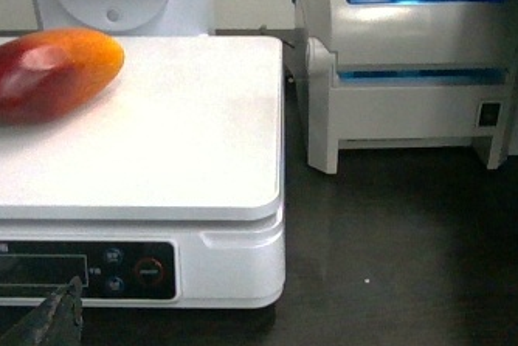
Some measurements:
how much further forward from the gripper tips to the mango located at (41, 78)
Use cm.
approx. 29.7 centimetres
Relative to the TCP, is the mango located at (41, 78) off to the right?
no
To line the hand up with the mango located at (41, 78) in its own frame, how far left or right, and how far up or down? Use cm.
16.1 centimetres left, then 8.6 centimetres down
